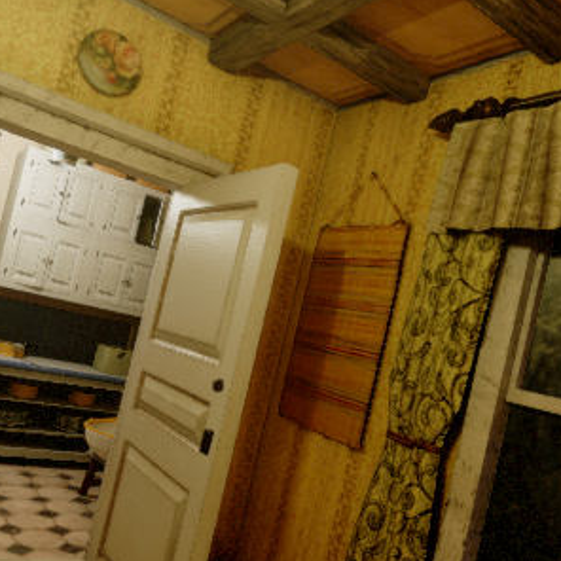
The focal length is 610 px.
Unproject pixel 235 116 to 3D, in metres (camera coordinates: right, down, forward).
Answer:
(-0.24, -0.90, 3.46)

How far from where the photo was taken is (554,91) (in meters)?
2.31

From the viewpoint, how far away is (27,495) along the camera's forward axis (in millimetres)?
4180

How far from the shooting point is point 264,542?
3.34 meters

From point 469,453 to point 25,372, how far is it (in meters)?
3.69

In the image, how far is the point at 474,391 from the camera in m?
2.38

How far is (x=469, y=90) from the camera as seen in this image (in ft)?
9.52

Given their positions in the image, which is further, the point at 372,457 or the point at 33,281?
the point at 33,281

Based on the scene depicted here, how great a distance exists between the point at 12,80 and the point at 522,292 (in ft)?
7.76

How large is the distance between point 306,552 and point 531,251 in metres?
1.86

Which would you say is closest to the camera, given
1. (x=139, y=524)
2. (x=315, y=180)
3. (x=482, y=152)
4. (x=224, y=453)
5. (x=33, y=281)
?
(x=224, y=453)

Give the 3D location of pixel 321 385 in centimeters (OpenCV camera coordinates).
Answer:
(23, 58, 322)

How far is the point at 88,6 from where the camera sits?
120 inches

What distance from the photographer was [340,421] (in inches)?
119

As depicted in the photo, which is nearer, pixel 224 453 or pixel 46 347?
pixel 224 453

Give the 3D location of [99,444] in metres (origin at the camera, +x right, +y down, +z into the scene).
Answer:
(-1.21, 1.12, 4.08)

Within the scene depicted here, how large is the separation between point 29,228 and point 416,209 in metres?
3.27

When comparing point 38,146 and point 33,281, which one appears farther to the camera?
point 38,146

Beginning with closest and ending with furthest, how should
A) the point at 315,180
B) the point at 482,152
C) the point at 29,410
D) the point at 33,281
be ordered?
the point at 482,152, the point at 315,180, the point at 33,281, the point at 29,410

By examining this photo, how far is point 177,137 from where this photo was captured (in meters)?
3.29

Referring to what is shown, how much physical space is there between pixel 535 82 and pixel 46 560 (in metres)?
3.33

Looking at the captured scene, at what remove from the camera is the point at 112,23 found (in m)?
3.10

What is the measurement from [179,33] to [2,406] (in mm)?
3422
